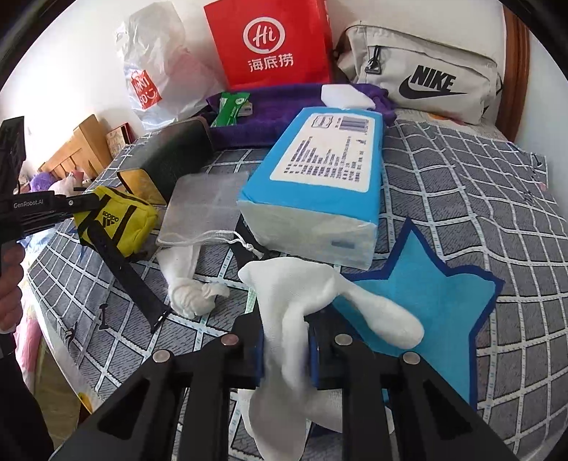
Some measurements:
(1) Work out how far the tissue pack @ (318, 186) is from the camera's viewpoint. Give it in centimeters. Round it. Number only.
Solution: 13
(2) From where this photo was taken, how far away is the surface at (271, 212)? Give it in centimeters. Round it. Number only.
Solution: 14
(3) Based on this photo, what's the distance between the tissue pack @ (318, 186) and the surface at (311, 328)? Give it in centimeters. Round it. Number only.
Solution: 8
